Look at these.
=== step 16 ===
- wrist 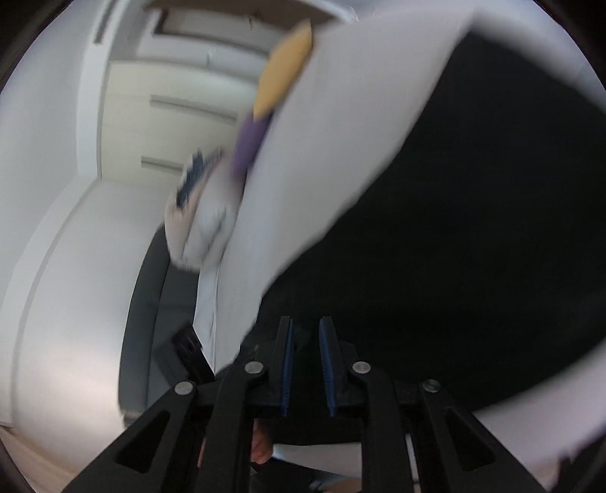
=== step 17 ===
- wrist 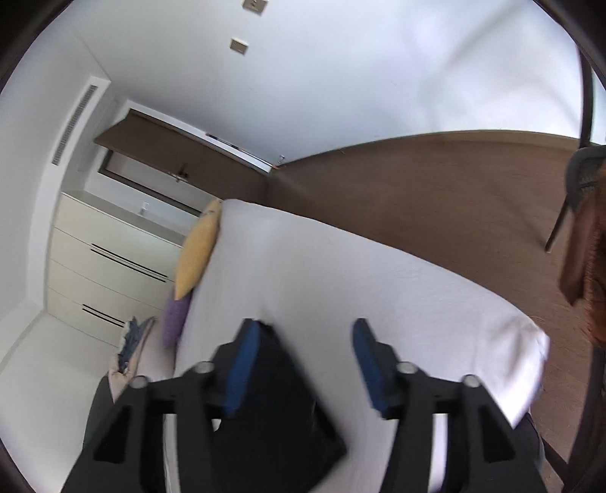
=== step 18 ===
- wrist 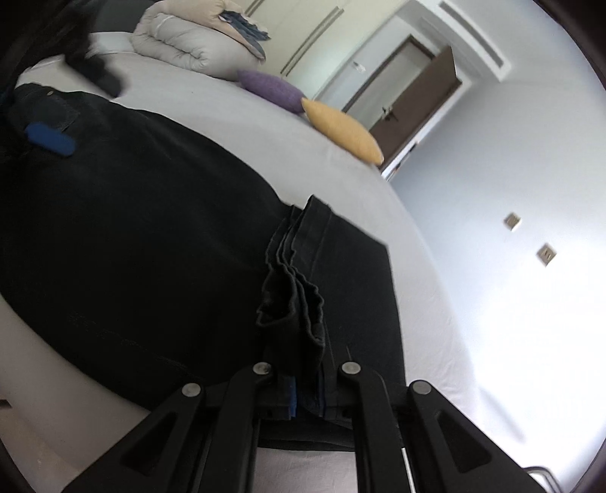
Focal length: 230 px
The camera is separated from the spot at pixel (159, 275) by 12.6 cm.
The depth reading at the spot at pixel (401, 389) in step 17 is 6.9 cm.
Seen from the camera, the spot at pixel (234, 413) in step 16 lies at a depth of 5.5 cm.
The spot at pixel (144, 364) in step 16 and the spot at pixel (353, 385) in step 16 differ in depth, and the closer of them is the spot at pixel (353, 385) in step 16.
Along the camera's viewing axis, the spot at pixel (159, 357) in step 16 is 18.8 cm out.
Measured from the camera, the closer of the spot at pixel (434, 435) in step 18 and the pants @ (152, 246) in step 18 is the spot at pixel (434, 435) in step 18.
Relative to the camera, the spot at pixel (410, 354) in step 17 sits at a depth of 17.1 cm.
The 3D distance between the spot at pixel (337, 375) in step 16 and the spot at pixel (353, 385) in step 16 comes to 0.7 cm.
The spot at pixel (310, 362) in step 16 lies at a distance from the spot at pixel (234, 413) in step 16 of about 20.2 cm.
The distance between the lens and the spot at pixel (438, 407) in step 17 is 6.1 cm.
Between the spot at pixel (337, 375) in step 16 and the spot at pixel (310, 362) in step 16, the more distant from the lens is the spot at pixel (310, 362) in step 16.
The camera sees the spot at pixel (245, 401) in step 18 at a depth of 6.5 cm.
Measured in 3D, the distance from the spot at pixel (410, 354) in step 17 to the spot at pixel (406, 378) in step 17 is 11.9 cm.
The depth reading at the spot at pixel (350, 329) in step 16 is 21.0 cm.
